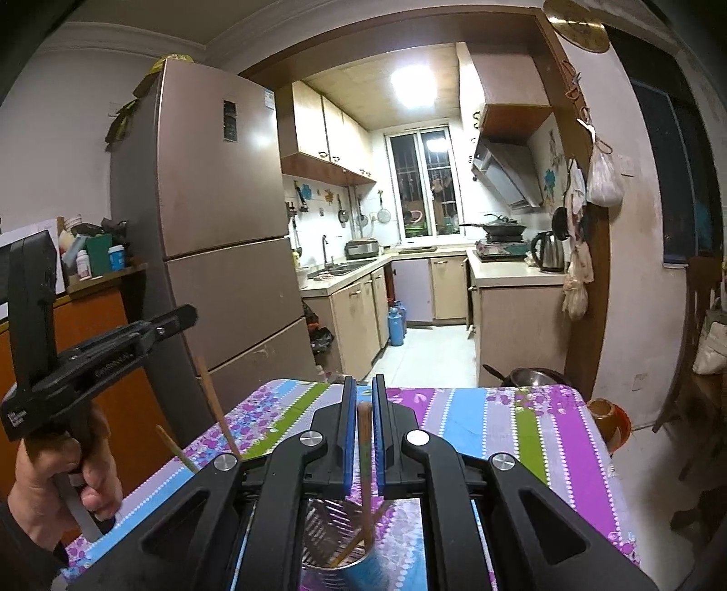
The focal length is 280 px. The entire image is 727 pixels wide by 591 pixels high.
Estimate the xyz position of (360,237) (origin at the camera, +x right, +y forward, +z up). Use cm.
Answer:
(-1.8, 330.0, 86.9)

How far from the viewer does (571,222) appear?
0.889 metres

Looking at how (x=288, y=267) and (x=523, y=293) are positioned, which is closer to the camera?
(x=288, y=267)

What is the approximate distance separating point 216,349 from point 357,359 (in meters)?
1.249

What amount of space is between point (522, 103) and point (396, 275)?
83.40 inches

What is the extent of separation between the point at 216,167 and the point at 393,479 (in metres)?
0.959

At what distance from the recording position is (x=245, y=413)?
58.9 cm

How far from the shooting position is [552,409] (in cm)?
42.1

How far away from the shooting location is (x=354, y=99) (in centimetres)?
202.1

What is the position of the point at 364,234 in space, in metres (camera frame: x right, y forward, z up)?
(0.026, 3.309, 0.906)

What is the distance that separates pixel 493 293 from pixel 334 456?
4.445 ft

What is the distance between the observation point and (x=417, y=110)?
7.770 feet

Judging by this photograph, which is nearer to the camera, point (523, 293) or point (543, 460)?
point (543, 460)

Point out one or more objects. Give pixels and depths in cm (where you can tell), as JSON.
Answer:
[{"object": "steel bowl", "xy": [536, 378], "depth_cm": 122.2}, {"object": "brown chopstick", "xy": [364, 455]}, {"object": "tall fridge", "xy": [218, 191], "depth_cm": 75.3}, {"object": "metal cup", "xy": [327, 532]}, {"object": "flowered tablecloth", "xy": [500, 432], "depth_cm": 40.9}, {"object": "brown jar", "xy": [609, 418]}]

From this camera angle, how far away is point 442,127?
267.9cm

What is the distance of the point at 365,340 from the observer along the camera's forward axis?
6.835 ft

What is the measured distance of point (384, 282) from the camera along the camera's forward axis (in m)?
2.560

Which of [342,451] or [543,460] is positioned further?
[543,460]
